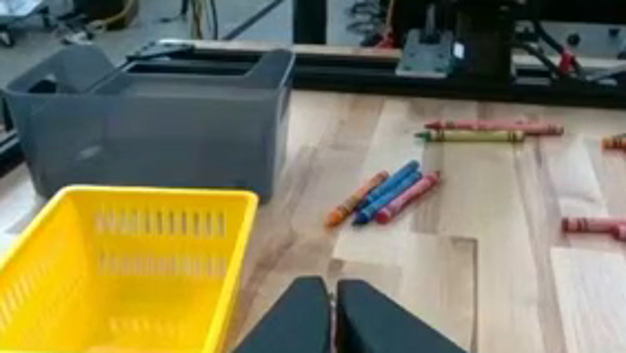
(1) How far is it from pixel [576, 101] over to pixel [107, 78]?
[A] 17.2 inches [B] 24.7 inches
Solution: A
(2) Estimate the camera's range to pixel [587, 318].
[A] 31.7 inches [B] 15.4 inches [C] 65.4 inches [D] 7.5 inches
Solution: B
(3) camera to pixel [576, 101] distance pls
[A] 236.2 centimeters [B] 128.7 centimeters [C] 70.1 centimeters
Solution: C
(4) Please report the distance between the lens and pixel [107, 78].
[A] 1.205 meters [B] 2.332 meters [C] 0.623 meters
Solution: C
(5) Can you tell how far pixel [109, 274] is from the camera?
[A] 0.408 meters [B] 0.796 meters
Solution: A
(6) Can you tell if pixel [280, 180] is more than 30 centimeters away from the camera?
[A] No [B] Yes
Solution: B
